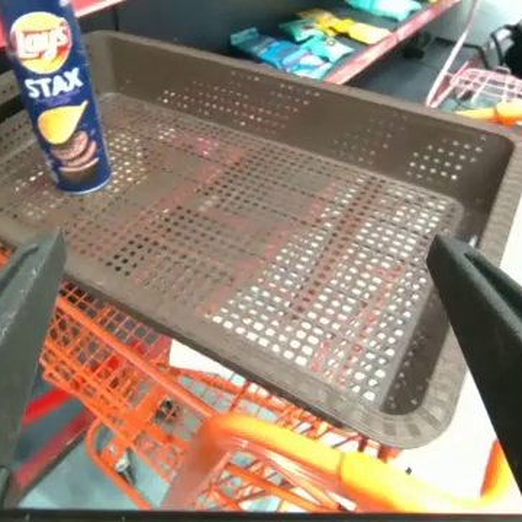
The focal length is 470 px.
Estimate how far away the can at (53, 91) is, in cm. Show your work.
True span ≈ 6.1 cm
Edge pixels: (25, 101), (89, 81)
Apparent span = √((89 − 25)² + (101 − 81)²) = 67 px
Depth = focal length × true span ÷ apparent span = 470 × 6.1 ÷ 67 = 42.8 cm
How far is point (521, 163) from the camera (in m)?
0.400
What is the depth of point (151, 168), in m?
0.547
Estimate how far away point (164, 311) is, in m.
0.319
